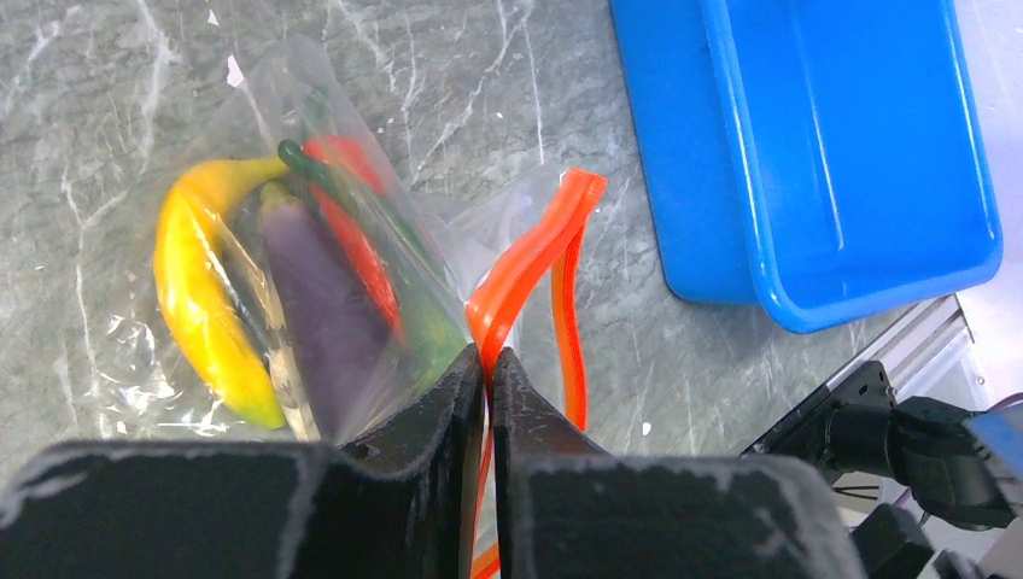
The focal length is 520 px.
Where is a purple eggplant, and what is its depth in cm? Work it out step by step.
Location: (339, 331)
Edge pixels: (283, 317), (367, 293)
Size in pixels = sqrt((367 - 283)**2 + (317 - 293)**2) = 87 px
Physical size ~ 4.5 cm
Distance = focal length * physical size / size in pixels = 520 * 4.5 / 87 = 26.9 cm
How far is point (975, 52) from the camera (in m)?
0.523
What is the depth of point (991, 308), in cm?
61.6
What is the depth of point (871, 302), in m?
0.361
